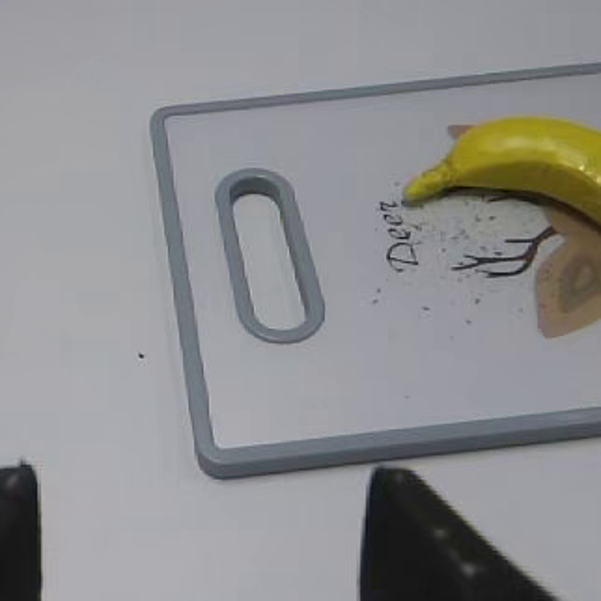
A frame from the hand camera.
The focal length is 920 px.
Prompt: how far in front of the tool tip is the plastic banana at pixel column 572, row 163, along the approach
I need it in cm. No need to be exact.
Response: Roughly 31 centimetres

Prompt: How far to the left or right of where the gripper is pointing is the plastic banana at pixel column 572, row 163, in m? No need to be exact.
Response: 0.17 metres right

